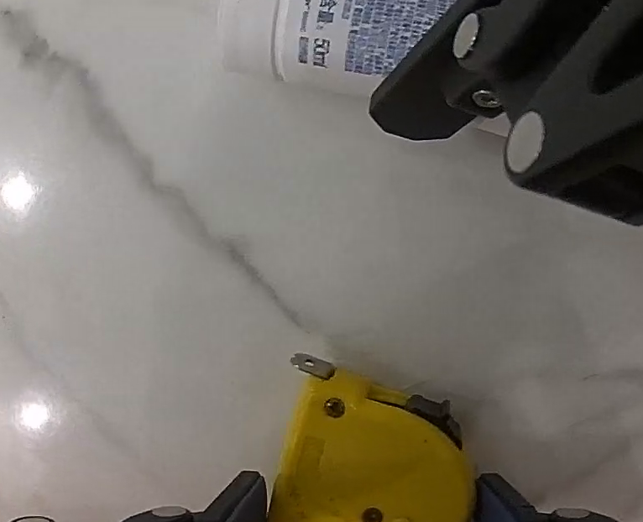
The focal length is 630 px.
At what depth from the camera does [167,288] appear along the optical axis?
14.9 cm

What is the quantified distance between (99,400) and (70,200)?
0.173 ft

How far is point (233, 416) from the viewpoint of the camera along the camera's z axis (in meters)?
0.148

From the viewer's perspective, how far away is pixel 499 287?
133 millimetres

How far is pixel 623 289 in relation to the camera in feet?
0.417

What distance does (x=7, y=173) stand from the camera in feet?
0.515

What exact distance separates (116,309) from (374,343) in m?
0.066

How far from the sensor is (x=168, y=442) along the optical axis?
0.153 m

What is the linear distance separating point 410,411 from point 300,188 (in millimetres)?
55

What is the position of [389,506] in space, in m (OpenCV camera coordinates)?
(0.014, 0.052, 0.125)

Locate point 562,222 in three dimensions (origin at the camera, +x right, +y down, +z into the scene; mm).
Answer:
(52, -9, 129)

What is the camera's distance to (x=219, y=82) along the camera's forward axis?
14.3cm

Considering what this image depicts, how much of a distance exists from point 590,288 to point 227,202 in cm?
8.4

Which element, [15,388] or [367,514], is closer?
[367,514]

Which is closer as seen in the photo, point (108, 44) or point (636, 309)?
point (636, 309)

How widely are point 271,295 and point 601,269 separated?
7.4 centimetres

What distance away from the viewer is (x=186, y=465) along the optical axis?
152 millimetres

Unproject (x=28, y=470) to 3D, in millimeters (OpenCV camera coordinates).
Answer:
(-88, 59, 164)

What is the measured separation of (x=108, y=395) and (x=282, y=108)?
8.4 centimetres

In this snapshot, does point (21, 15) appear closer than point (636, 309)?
No

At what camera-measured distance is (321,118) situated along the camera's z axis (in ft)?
0.454
